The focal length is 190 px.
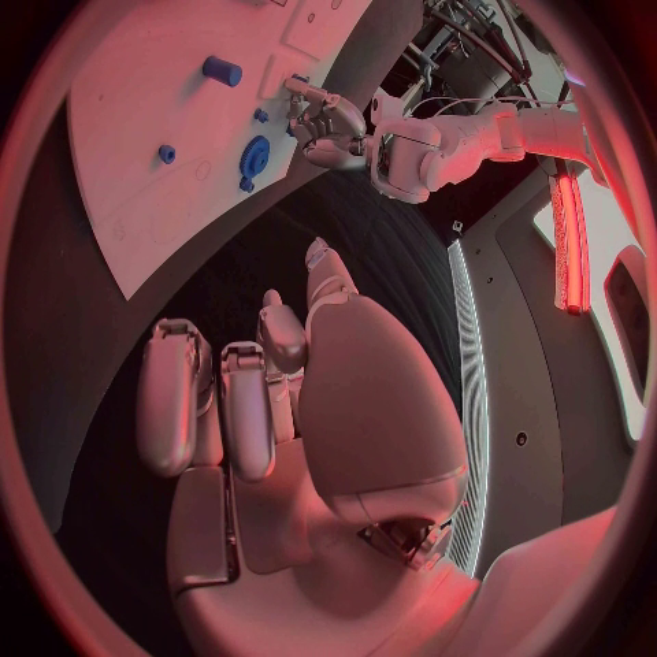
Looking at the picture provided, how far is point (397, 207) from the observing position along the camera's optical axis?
5.666ft

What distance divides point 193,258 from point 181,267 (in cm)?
3.1

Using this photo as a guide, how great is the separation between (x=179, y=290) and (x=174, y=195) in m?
0.18

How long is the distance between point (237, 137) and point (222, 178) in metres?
0.05

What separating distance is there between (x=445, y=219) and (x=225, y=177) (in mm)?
3267

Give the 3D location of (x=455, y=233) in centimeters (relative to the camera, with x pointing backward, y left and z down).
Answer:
(-245.6, -219.9, -126.7)

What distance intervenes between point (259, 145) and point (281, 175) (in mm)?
171

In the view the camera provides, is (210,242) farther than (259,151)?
Yes

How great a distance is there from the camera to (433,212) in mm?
2365

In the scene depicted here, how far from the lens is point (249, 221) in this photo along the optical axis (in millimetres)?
412

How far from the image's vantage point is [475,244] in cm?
207.5

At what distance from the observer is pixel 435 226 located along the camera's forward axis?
8.034 feet

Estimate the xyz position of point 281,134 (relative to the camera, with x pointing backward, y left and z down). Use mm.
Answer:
(-262, 77, -284)

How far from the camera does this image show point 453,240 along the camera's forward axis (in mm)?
2502

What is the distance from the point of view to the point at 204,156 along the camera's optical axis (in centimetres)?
15.7

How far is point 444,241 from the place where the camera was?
2.53 m

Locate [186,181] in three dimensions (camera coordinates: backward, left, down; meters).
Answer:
(-0.157, 0.162, -0.140)

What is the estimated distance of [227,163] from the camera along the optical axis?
20.2 centimetres

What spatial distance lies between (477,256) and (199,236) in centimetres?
294.6
